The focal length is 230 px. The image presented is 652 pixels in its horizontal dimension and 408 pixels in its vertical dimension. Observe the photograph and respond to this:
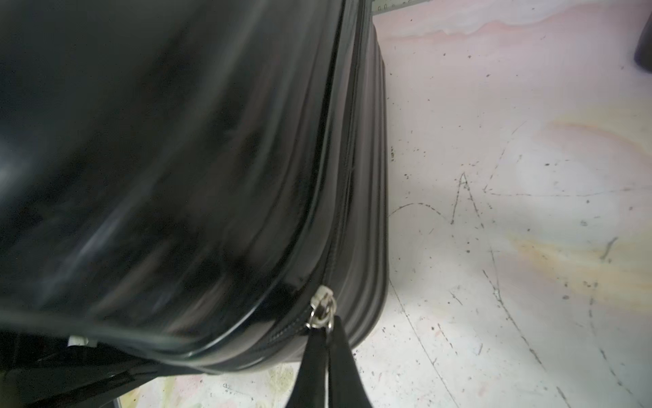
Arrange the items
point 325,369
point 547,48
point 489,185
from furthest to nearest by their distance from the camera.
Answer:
1. point 547,48
2. point 489,185
3. point 325,369

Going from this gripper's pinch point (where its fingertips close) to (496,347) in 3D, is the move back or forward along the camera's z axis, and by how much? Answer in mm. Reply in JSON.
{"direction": "forward", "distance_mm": 67}

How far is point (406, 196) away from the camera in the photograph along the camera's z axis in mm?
236

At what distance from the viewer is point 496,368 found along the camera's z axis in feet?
0.52

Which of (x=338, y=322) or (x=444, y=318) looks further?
(x=444, y=318)

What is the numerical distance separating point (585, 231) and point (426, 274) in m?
0.11

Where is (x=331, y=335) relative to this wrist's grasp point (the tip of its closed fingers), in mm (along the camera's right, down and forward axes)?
(3, -5, -12)

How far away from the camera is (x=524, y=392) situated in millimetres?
148

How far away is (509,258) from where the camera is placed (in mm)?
177

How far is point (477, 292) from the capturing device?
0.587 feet

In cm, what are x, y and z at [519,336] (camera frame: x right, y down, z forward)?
(13.7, 8.8, 15.8)

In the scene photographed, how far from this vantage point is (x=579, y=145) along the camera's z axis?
0.18m

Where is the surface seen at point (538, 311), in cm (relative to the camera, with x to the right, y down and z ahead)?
(15.0, 7.2, 15.9)

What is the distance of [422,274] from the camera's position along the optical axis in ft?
0.66

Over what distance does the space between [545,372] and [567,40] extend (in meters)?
0.27

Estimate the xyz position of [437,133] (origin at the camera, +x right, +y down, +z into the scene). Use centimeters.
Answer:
(12.5, -6.9, 24.7)

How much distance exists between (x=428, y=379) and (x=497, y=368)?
0.155 feet

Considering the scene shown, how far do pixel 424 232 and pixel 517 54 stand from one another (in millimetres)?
203

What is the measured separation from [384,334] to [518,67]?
0.913 feet

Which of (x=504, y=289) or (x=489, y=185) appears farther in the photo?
(x=489, y=185)

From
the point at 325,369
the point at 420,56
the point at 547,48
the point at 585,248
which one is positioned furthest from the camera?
the point at 420,56

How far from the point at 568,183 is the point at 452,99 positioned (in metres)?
0.13

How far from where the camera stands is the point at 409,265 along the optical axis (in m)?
0.21

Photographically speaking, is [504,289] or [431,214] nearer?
[504,289]

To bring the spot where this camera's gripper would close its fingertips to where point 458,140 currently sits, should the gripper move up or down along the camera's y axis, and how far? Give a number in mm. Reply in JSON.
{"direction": "up", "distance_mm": 108}

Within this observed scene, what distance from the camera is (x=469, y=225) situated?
0.20 metres

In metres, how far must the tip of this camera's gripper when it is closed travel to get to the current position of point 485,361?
0.14
